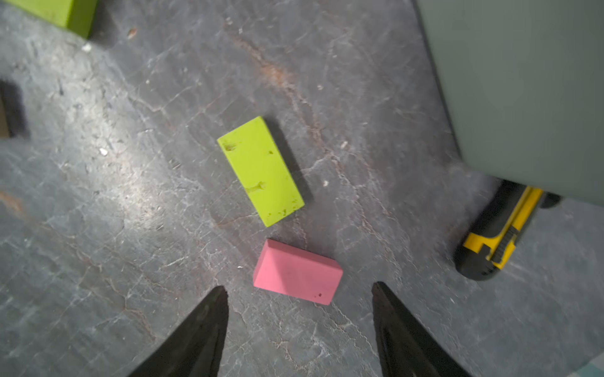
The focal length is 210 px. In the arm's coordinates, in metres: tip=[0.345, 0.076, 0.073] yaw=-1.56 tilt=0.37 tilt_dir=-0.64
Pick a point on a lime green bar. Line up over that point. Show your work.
Lime green bar: at (248, 145)
Spot straight below the gripper: (281, 249)
Gap right in the image ≈ -0.019 m
Gap up in the image ≈ 0.064 m
Image right, in the arm's axes = (cos(yaw), sin(yaw)) = (cos(-1.56), sin(-1.56)) = (0.011, -1.000)
Image up, in the arm's axes = (-sin(yaw), cos(yaw)) = (1.000, 0.011)
Move = gap right × image right + gap up × image up = -0.019 × (0.011, -1.000) + 0.064 × (1.000, 0.011) = (0.064, 0.020) m
Goal = tip + move = (0.345, 0.076) + (0.064, 0.020) = (0.409, 0.096) m
Length of the move = √(0.064² + 0.020²) = 0.067 m
Lined up before the move (within 0.02 m)? 0.067 ≥ 0.02, so no
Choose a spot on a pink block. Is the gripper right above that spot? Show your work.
Pink block: at (294, 272)
Spot straight below the gripper: (281, 249)
Gap right in the image ≈ 0.010 m
Gap up in the image ≈ -0.017 m
Image right, in the arm's axes = (cos(yaw), sin(yaw)) = (cos(-1.56), sin(-1.56)) = (0.011, -1.000)
Image up, in the arm's axes = (-sin(yaw), cos(yaw)) = (1.000, 0.011)
Move = gap right × image right + gap up × image up = 0.010 × (0.011, -1.000) + (-0.017) × (1.000, 0.011) = (-0.017, -0.010) m
Goal = tip + move = (0.345, 0.076) + (-0.017, -0.010) = (0.328, 0.066) m
Length of the move = √((-0.017)² + (-0.010)²) = 0.01972 m
Lined up (within 0.02 m)? 0.01972 < 0.02, so yes
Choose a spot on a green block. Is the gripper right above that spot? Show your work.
Green block: at (70, 14)
Spot straight below the gripper: (281, 249)
Gap right in the image ≈ -0.102 m
Gap up in the image ≈ 0.122 m
Image right, in the arm's axes = (cos(yaw), sin(yaw)) = (cos(-1.56), sin(-1.56)) = (0.011, -1.000)
Image up, in the arm's axes = (-sin(yaw), cos(yaw)) = (1.000, 0.011)
Move = gap right × image right + gap up × image up = -0.102 × (0.011, -1.000) + 0.122 × (1.000, 0.011) = (0.121, 0.103) m
Goal = tip + move = (0.345, 0.076) + (0.121, 0.103) = (0.466, 0.179) m
Length of the move = √(0.121² + 0.103²) = 0.159 m
Lined up (within 0.02 m)? 0.159 ≥ 0.02, so no
